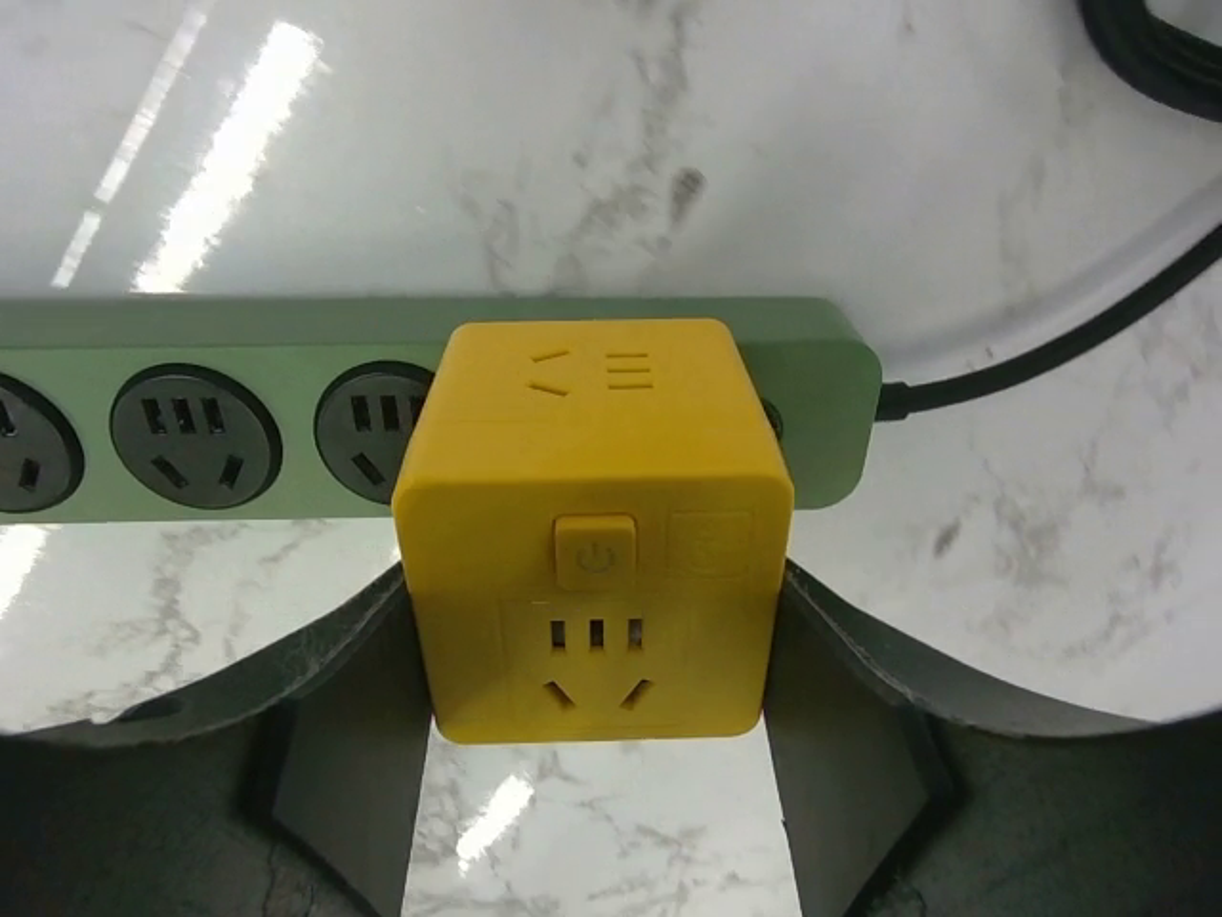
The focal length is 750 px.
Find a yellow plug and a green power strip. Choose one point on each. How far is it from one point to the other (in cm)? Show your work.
Yellow plug: at (592, 505), depth ~ 10.9 cm
Green power strip: at (69, 348), depth ~ 15.8 cm
Difference across the image ~ 11.7 cm
Depth difference = 15.8 - 10.9 = 4.9 cm
Total distance = sqrt(difference across the image**2 + depth difference**2) = sqrt(11.7**2 + 4.9**2) = 12.7 cm
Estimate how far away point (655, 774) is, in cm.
25.3
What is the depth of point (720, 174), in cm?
18.2
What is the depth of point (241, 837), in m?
0.065
